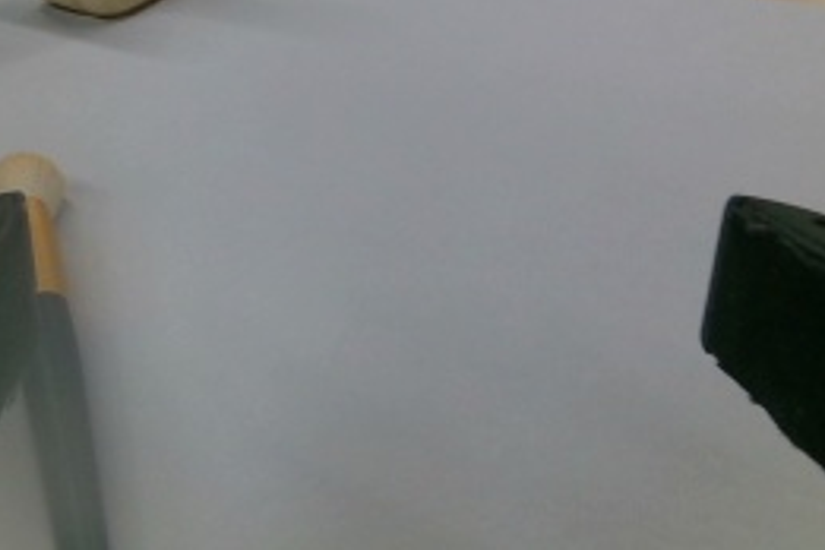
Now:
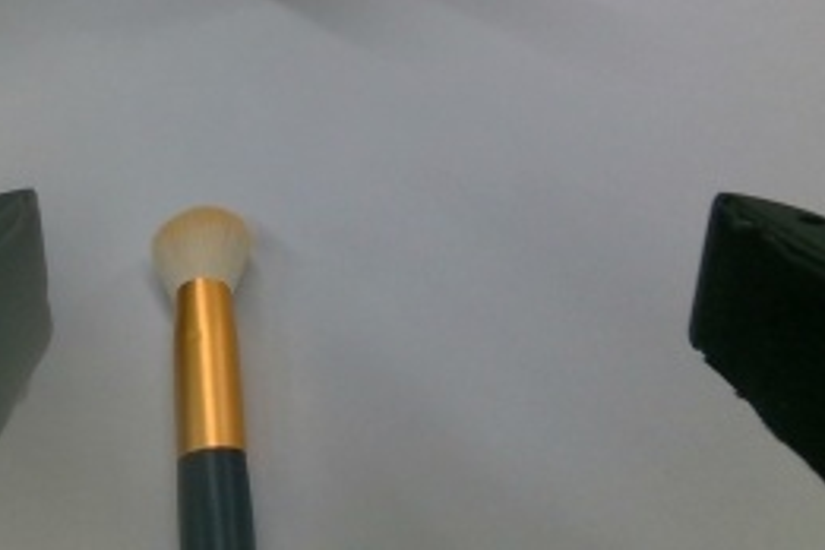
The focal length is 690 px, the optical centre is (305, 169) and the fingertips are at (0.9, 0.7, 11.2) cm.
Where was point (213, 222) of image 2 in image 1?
[29, 162]
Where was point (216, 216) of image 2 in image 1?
[31, 158]
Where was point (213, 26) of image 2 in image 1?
[27, 64]
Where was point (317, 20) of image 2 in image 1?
[116, 47]
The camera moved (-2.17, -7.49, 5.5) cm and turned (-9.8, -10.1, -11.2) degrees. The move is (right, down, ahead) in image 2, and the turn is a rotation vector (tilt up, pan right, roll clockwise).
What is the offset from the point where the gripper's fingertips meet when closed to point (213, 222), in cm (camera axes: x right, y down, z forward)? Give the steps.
In image 1: (29, 162)
Lens distortion: small
With the camera's turn undone = (29, 162) rotated by (9.8, 10.1, 11.2) degrees = (175, 6)
Shift in y = 6 - 222 = -216 px
Pixels from centre = 6 - 169 = -163 px
Depth = (focal length * move down - pixels from centre * move ahead) / shift = (690 * (-7.49) - (-163) * 5.5) / (-216) = (-5168.1 - (-896.5)) / (-216) = -4271.6 / (-216) = 19.8 cm
Right of the camera = (x - centre x) * depth / focal length = (213 - 305) * 19.8 / 690 = -2.6 cm
Down from the camera = (y - centre y) * depth / focal length = (222 - 169) * 19.8 / 690 = 1.5 cm
From the fingertips = (right, down, depth) - fingertips = (-2.6, 1.5, 19.8) - (0.9, 0.7, 11.2) = (-3.5, 0.8, 8.6) cm
Is that point where the fingertips would close? no
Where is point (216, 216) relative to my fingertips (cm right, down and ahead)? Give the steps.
In image 1: (31, 158)
Lens distortion: small
With the camera's turn undone = (31, 158) rotated by (9.8, 10.1, 11.2) degrees = (177, 2)
Shift in y = 2 - 216 = -214 px
Pixels from centre = 2 - 169 = -167 px
Depth = (focal length * move down - pixels from centre * move ahead) / shift = (690 * (-7.49) - (-167) * 5.5) / (-214) = (-5168.1 - (-918.5)) / (-214) = -4249.6 / (-214) = 19.9 cm
Right of the camera = (x - centre x) * depth / focal length = (216 - 305) * 19.9 / 690 = -2.6 cm
Down from the camera = (y - centre y) * depth / focal length = (216 - 169) * 19.9 / 690 = 1.4 cm
From the fingertips = (right, down, depth) - fingertips = (-2.6, 1.4, 19.9) - (0.9, 0.7, 11.2) = (-3.5, 0.7, 8.7) cm
Is that point where the fingertips would close? no
